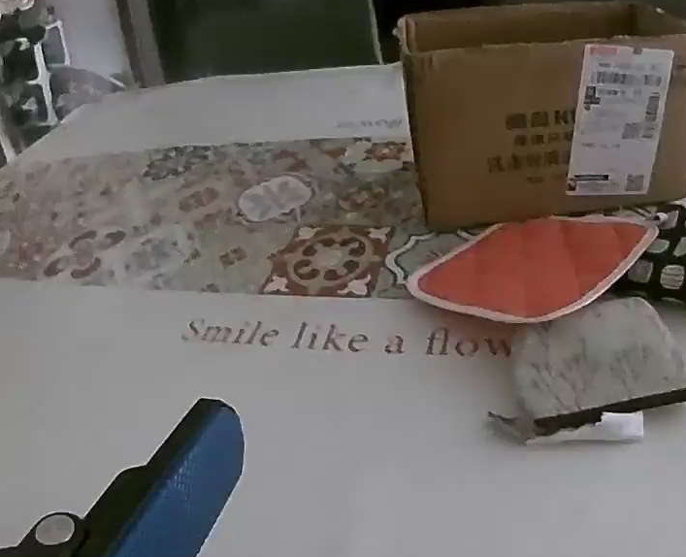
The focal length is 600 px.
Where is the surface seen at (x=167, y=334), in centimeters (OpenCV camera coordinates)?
(-13.8, 4.4, 45.1)

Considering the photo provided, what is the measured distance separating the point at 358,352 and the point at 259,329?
84mm

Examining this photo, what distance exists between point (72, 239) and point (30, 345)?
0.177 metres

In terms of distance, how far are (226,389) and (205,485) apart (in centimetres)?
30.0

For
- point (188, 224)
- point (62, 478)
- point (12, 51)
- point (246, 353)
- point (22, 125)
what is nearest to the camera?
point (62, 478)

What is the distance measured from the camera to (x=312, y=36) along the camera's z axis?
97.6 centimetres

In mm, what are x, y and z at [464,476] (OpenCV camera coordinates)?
(60, 105, 299)

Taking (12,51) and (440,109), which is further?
(12,51)

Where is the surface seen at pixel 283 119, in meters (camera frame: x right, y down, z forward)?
(-0.085, -0.209, 0.783)

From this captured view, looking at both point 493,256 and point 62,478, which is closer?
point 62,478

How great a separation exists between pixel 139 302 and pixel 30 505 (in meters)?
0.206

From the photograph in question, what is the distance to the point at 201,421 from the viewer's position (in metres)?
0.102

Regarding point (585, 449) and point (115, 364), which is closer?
point (585, 449)

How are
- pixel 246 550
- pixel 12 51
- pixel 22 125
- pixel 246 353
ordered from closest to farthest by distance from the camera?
pixel 246 550 → pixel 246 353 → pixel 12 51 → pixel 22 125

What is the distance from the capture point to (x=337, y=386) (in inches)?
14.72

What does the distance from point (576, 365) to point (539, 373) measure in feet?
0.074

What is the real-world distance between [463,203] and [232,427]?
38.8 cm

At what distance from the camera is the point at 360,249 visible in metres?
0.493

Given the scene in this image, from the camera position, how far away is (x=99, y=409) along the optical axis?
39.6 cm

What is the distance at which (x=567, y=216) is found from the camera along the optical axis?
461mm

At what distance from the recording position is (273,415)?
1.193 ft

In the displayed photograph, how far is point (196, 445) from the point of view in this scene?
9.7 cm

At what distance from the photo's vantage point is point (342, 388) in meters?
0.371
